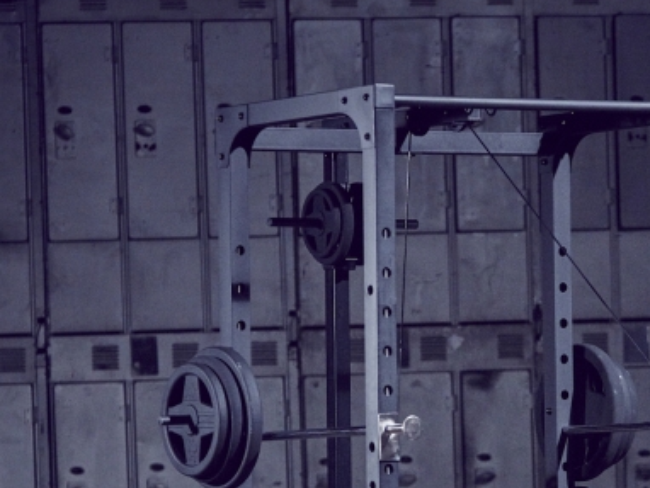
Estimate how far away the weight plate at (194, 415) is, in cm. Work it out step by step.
Endpoints: (196, 359), (191, 478)
Physical size ≈ 33.9 cm
Size in the image = √((196 − 191)² + (478 − 359)²) = 119 px
Focal length ≈ 3390 px
Distance = focal length × physical size / size in the image = 3390 × 33.9 / 119 = 965.7 cm
